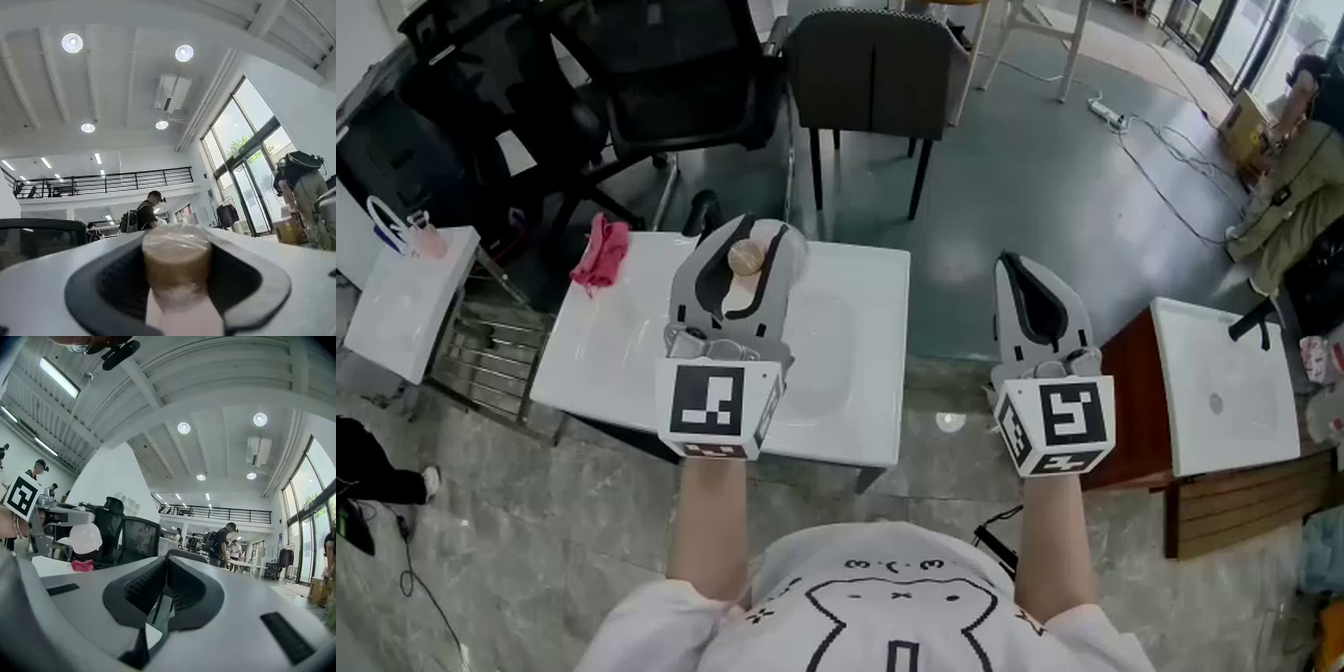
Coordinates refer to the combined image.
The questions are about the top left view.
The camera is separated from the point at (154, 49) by 398.9 cm.
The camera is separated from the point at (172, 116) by 627.2 cm.
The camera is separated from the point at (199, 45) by 400.5 cm.
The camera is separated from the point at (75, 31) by 301.3 cm.
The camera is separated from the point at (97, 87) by 481.1 cm.
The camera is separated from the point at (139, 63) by 432.1 cm.
